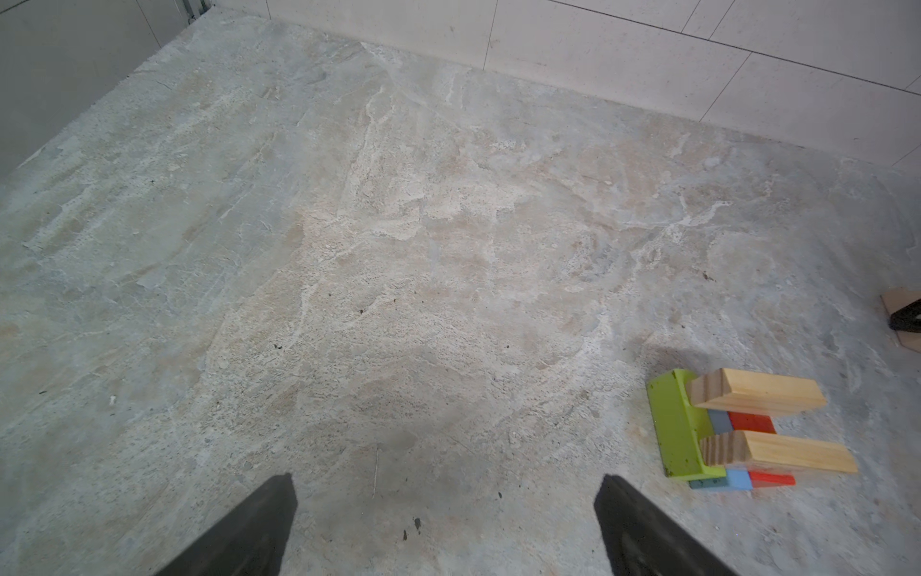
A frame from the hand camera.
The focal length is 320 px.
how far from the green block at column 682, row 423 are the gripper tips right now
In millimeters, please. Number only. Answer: 187
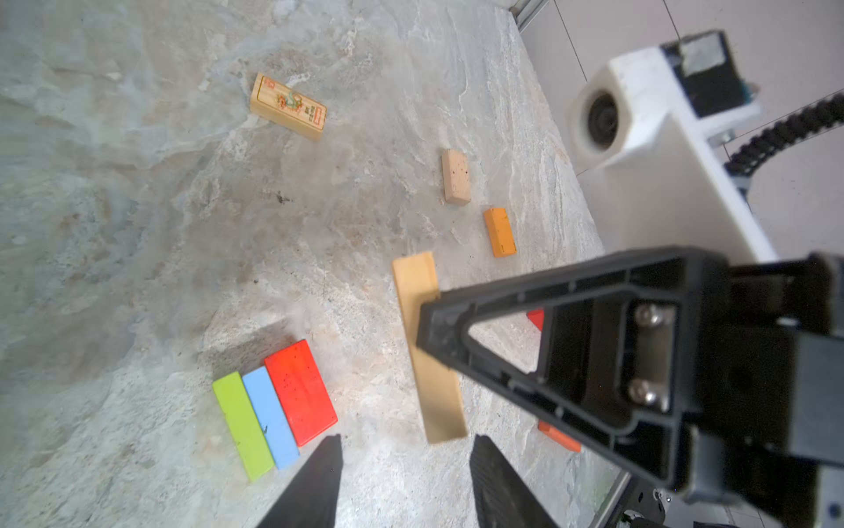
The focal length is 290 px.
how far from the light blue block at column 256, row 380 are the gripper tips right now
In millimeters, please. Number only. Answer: 136
